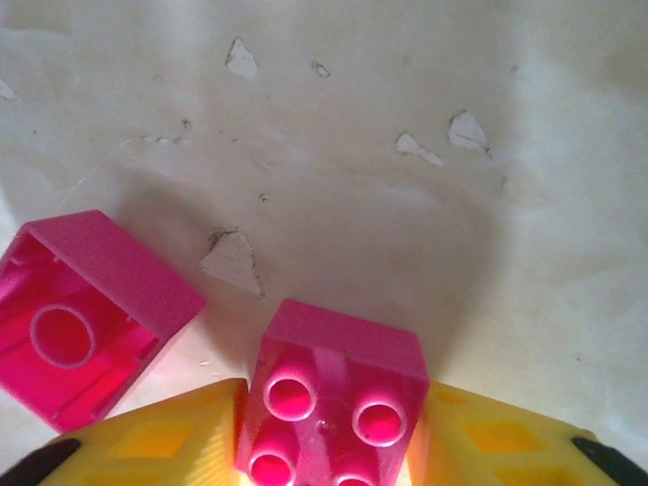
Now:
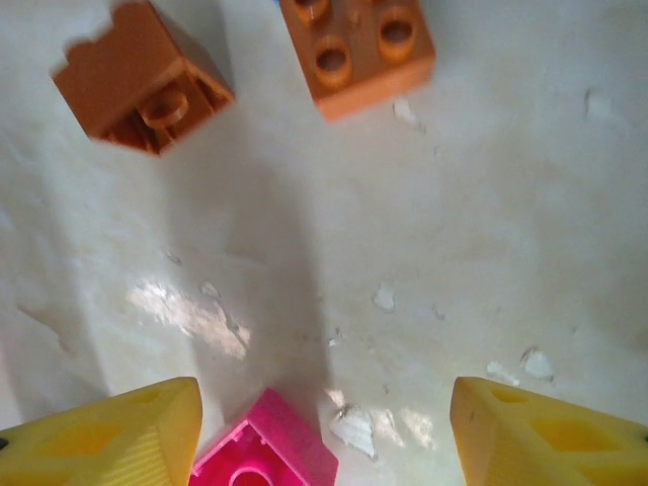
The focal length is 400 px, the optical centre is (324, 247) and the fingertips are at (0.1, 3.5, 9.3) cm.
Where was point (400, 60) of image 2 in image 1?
out of view
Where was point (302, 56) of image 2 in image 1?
out of view
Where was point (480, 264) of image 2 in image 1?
out of view
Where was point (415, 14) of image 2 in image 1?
out of view
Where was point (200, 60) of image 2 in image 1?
out of view
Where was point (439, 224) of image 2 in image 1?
out of view
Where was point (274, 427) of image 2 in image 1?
[86, 247]
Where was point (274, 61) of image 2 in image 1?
out of view
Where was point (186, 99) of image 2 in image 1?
out of view
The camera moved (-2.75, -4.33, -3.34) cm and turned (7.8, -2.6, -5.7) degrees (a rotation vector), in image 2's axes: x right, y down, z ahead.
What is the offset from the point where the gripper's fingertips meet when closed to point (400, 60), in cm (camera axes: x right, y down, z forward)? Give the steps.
Same point in image 1: out of view, so can't triangulate
Depth: about 9.4 cm
Right of the camera = (x - centre x) * depth / focal length = (400 - 324) * 9.4 / 400 = 1.8 cm
Down from the camera = (y - centre y) * depth / focal length = (60 - 247) * 9.4 / 400 = -4.4 cm
From the fingertips = (right, down, depth) - fingertips = (1.8, -4.4, 9.4) - (0.1, 3.5, 9.3) = (1.7, -7.9, 0.1) cm
Is that point where the fingertips would close? no
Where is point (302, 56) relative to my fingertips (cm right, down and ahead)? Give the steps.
Same point in image 1: out of view, so can't triangulate
Depth: about 9.9 cm
Right of the camera = (x - centre x) * depth / focal length = (302 - 324) * 9.9 / 400 = -0.5 cm
Down from the camera = (y - centre y) * depth / focal length = (56 - 247) * 9.9 / 400 = -4.7 cm
From the fingertips = (right, down, depth) - fingertips = (-0.5, -4.7, 9.9) - (0.1, 3.5, 9.3) = (-0.6, -8.2, 0.6) cm
Is that point where the fingertips would close? no
